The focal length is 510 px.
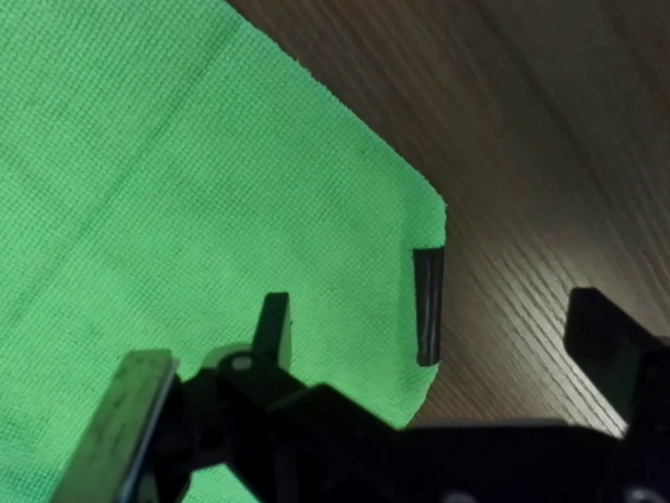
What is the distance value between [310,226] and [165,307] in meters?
0.063

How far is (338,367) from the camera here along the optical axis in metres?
0.211

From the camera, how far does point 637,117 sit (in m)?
0.190

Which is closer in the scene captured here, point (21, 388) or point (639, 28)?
point (639, 28)

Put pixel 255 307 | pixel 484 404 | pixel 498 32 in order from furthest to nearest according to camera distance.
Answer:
1. pixel 484 404
2. pixel 255 307
3. pixel 498 32

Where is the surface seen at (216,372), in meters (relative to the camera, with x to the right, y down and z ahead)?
(-0.026, 0.026, 0.112)

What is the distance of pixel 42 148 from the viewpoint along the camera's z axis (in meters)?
0.171

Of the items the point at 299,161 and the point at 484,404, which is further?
the point at 484,404

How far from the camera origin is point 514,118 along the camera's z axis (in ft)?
0.607

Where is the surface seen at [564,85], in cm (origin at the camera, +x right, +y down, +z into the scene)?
(8.3, -6.0, 18.3)

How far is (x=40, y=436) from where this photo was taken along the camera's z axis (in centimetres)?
21.1

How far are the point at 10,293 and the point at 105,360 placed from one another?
0.041 m

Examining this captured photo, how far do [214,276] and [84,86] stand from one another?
3.01 inches

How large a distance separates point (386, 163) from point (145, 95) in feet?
0.275

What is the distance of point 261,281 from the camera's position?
0.195m

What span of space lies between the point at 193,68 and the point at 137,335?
0.101 meters

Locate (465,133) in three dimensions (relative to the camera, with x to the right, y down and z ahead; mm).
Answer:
(48, -43, 185)

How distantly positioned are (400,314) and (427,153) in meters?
0.065

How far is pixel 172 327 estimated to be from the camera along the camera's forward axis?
19.8 centimetres

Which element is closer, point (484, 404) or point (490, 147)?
point (490, 147)

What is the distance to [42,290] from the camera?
7.43 inches

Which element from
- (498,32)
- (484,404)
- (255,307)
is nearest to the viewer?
(498,32)

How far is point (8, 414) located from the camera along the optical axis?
0.205 meters
